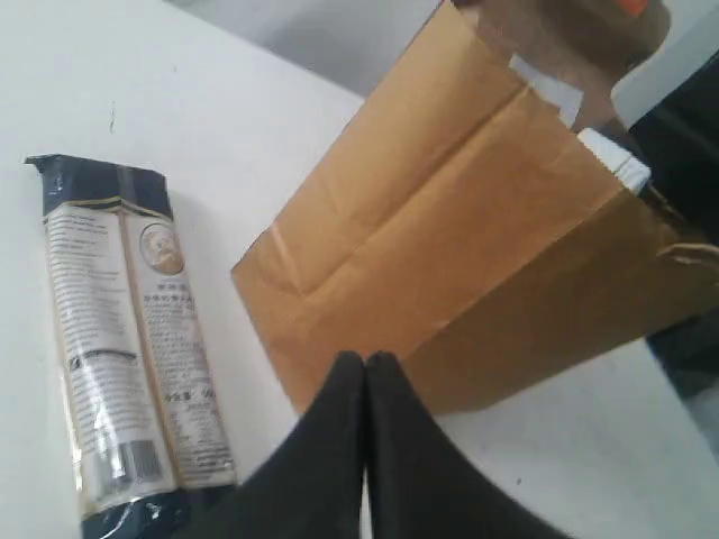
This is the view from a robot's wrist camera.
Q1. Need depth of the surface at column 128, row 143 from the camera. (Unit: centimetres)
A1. 47.2 cm

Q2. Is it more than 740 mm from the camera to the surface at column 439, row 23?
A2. no

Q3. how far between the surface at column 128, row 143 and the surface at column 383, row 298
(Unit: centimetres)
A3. 28.2 cm

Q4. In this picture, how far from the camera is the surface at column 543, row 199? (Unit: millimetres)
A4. 275 mm

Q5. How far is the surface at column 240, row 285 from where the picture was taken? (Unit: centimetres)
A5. 42.1 cm

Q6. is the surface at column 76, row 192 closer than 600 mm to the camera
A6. yes

